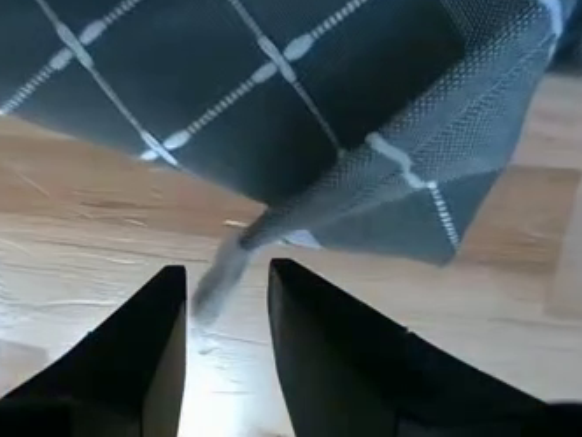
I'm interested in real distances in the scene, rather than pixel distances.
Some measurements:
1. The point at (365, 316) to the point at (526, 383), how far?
11.8 cm.
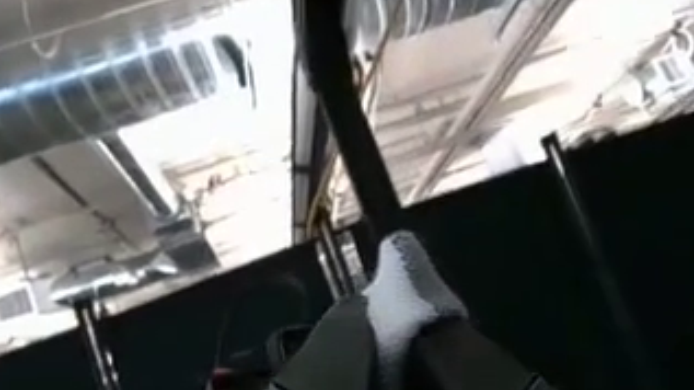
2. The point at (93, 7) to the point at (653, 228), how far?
185.4 cm.
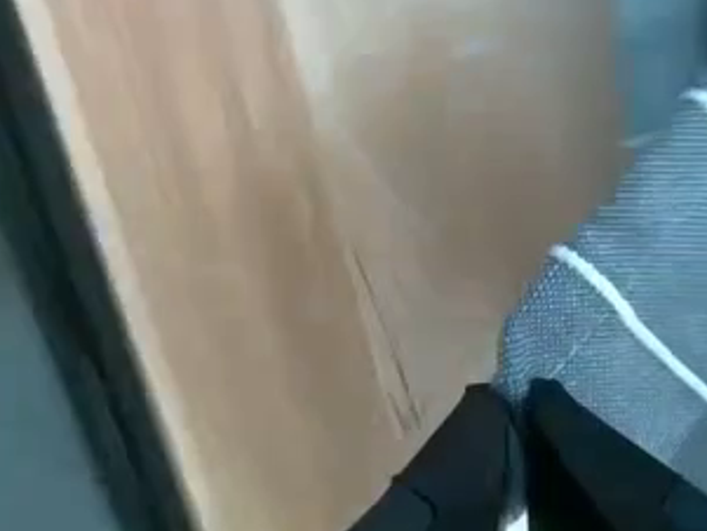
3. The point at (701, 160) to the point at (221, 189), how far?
9.6 cm.
